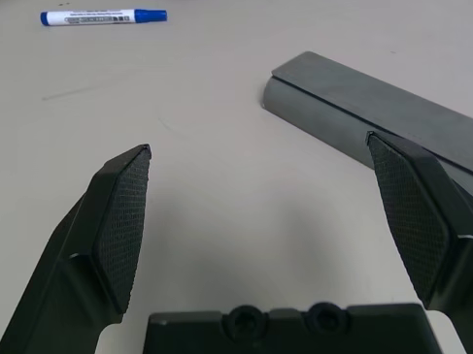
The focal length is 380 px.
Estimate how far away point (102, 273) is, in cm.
8.2
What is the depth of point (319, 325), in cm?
6.2
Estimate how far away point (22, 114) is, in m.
0.27
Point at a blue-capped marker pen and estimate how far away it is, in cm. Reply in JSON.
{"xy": [134, 16], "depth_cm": 36.5}
